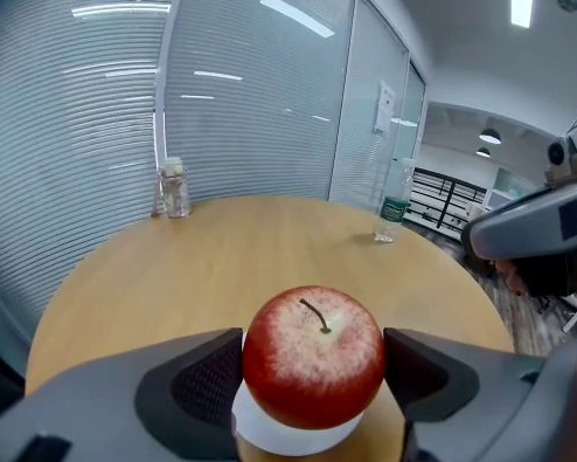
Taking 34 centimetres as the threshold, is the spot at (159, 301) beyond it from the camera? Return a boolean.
False
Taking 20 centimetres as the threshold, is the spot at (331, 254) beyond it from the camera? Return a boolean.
True
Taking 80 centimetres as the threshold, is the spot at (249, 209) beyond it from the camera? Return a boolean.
False
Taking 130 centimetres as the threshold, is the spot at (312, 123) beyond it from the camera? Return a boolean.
False
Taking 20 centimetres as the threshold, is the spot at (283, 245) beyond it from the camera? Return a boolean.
True
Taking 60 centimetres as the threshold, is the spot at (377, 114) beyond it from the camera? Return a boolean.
True
